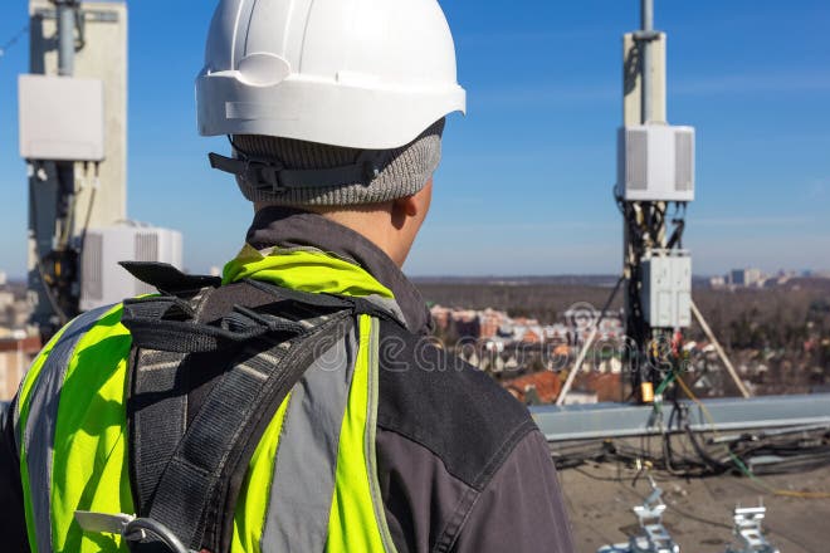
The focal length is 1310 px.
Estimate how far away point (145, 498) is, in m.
1.12
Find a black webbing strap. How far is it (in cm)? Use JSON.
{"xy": [293, 176], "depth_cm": 125.6}
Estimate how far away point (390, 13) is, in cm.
130.0
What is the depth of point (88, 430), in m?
1.17
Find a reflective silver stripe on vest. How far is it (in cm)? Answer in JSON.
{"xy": [44, 464], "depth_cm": 121.1}
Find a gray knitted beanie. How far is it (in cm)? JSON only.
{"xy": [357, 192], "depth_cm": 126.1}
